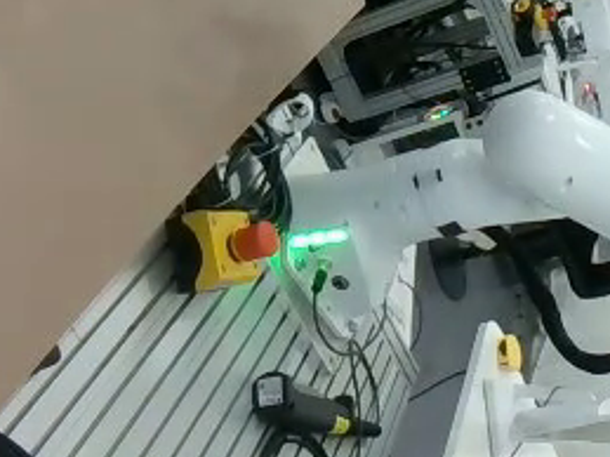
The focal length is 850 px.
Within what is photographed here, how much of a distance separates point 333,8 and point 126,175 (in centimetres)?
50.3

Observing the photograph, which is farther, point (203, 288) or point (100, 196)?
point (203, 288)

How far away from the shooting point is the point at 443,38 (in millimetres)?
3148

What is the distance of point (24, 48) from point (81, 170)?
95mm

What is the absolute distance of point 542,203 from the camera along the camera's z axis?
2.933 ft

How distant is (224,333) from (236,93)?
0.28 meters

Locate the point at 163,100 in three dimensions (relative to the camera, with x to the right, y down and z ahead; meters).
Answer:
(-0.118, -0.106, 0.694)

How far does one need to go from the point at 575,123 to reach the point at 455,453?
501 millimetres

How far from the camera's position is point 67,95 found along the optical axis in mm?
592

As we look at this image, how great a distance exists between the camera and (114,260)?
602mm

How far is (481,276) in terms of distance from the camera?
3.74 metres

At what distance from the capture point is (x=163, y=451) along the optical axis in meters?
0.79

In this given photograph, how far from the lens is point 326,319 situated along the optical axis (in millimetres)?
1075

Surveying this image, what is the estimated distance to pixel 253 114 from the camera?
2.672ft

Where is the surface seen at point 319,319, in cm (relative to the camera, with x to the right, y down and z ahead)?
(1.7, 11.5, 107.5)

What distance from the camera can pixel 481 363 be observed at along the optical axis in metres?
1.28

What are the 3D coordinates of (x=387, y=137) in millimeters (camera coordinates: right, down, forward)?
(313, -348, 3227)

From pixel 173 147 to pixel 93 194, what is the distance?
114mm

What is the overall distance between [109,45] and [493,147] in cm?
44.6
